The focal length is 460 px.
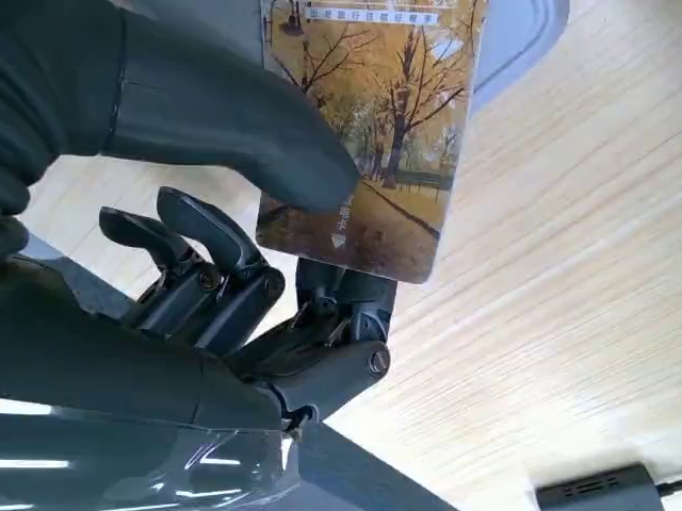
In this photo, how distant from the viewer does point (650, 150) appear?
172 millimetres

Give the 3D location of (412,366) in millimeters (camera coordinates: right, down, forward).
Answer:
(38, 59, 245)

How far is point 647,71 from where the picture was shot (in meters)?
0.16

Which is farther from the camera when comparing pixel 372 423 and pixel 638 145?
pixel 372 423

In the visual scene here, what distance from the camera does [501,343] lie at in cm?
23.2

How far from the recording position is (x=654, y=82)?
0.16 meters

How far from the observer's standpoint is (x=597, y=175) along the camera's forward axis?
179 mm

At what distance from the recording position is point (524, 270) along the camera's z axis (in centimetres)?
20.7

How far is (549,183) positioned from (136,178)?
0.590 feet

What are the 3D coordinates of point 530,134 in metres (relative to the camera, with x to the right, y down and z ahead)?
(0.071, -0.045, 0.172)

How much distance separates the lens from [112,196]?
0.22 meters

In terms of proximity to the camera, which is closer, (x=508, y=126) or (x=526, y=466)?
(x=508, y=126)

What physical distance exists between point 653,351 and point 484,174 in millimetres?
141

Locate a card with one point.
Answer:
[374,128]

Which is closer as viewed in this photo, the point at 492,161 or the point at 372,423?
the point at 492,161

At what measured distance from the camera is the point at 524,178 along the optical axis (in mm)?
182

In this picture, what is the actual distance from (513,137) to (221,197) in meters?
0.13

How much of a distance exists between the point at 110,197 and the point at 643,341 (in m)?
0.27
